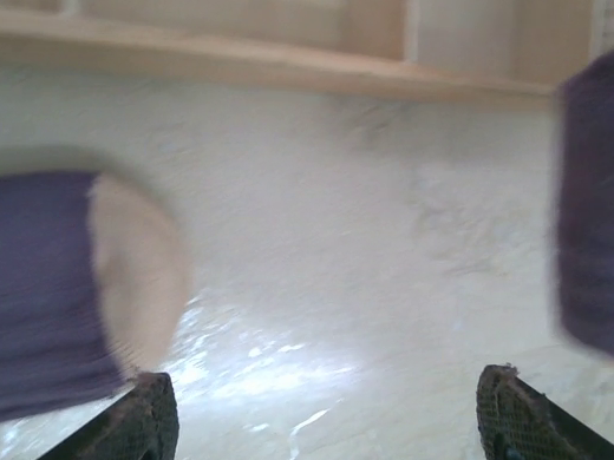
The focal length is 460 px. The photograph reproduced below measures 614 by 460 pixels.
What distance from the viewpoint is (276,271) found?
21.1 centimetres

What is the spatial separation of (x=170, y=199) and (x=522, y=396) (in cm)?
15.0

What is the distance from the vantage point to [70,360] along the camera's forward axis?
0.163 metres

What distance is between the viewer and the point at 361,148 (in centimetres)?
22.2

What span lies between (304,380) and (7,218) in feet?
0.469

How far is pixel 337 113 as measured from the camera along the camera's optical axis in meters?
0.214

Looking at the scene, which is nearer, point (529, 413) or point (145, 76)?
point (529, 413)

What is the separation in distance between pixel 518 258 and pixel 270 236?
0.163 meters

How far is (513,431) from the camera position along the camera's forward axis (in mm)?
76

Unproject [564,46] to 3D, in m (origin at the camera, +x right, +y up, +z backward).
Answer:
(0.129, 0.092, -0.225)

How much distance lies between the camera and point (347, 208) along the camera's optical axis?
223mm

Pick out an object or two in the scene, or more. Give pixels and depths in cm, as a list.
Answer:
- limp tan-toed sock (30, 283): 16.2 cm

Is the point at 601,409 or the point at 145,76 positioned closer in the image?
the point at 145,76

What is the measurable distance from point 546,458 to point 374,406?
18.9 cm

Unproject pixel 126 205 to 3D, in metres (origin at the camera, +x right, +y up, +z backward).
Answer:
(-0.067, 0.009, -0.173)

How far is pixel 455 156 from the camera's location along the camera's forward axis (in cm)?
24.7

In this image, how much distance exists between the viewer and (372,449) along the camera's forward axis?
0.813ft
